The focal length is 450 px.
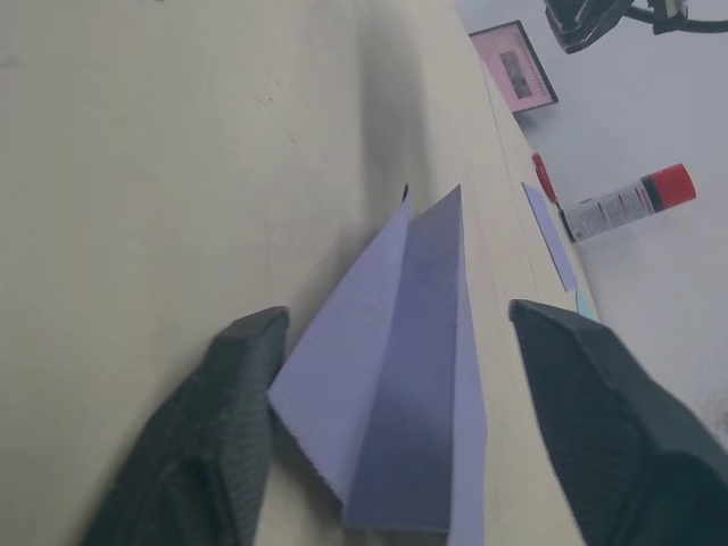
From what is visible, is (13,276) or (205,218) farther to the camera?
(205,218)

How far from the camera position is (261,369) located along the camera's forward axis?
8.4 cm

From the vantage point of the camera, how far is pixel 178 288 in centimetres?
8.9

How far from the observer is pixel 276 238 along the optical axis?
12.0 centimetres

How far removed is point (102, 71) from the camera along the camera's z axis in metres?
0.094

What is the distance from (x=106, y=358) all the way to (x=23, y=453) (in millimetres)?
17

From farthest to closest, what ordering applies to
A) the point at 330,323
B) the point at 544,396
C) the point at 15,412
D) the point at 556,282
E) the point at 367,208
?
the point at 556,282 > the point at 367,208 > the point at 330,323 > the point at 544,396 > the point at 15,412

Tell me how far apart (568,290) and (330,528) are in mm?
510

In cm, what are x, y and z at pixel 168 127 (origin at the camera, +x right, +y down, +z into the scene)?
(-4.6, -3.3, 10.3)

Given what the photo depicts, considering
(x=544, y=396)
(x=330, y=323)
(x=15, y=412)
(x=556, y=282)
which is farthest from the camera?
(x=556, y=282)

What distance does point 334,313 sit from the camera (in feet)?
0.394

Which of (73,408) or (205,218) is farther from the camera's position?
(205,218)

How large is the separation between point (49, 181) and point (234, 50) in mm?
80

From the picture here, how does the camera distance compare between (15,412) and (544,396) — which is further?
(544,396)

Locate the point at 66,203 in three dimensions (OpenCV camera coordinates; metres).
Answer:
(-0.053, -0.012, 0.078)

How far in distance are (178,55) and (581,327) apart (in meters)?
0.114

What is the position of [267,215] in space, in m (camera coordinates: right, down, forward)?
(-0.026, -0.015, 0.121)

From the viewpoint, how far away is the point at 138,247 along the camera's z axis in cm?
8.6

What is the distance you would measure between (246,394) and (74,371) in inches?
1.05

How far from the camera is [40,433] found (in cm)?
6.3

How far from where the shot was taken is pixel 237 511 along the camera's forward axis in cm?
6.8

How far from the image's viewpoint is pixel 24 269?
0.070 meters

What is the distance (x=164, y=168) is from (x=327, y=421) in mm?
66
